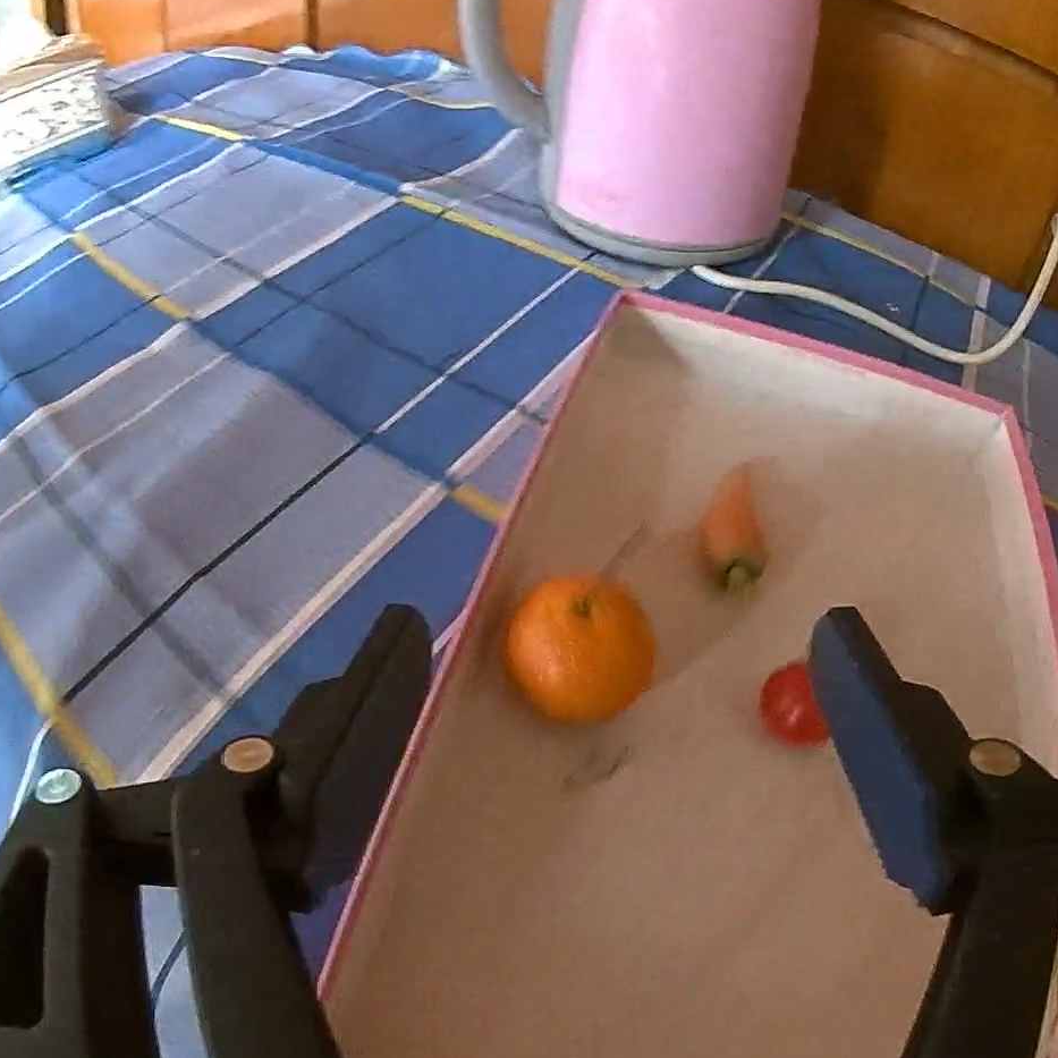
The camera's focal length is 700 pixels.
Determine whether the orange fruit at pixel [576, 644] is wider than 0.06 m. Answer in JSON. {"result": false}
